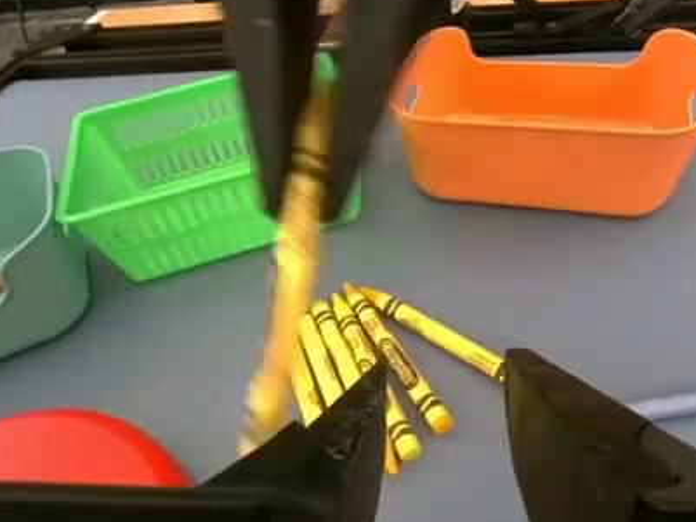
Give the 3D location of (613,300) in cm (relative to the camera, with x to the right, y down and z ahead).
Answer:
(12.0, 1.8, 24.6)

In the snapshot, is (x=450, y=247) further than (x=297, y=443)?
Yes

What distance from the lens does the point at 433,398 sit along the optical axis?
218 millimetres

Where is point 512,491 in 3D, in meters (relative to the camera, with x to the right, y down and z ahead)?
(0.058, 0.082, 0.193)

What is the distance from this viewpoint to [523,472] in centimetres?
8.9

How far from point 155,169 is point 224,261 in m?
0.097

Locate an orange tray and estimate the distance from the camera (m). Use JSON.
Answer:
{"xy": [549, 108], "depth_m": 0.347}

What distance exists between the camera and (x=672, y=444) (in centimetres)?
6.5

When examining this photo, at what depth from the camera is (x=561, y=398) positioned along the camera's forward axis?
0.080m

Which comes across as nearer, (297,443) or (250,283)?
(297,443)

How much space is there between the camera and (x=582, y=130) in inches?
9.94

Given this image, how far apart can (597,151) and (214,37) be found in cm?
39.1

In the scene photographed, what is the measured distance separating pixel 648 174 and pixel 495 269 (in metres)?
0.085

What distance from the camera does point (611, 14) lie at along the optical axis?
0.414m

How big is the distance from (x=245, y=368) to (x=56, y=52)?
43.2cm

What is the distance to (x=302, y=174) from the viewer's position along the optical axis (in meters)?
0.127

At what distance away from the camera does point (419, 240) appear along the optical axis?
0.970 ft

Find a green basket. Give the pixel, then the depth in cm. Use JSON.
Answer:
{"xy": [176, 167], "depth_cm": 36.7}

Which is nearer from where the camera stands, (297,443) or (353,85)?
(297,443)
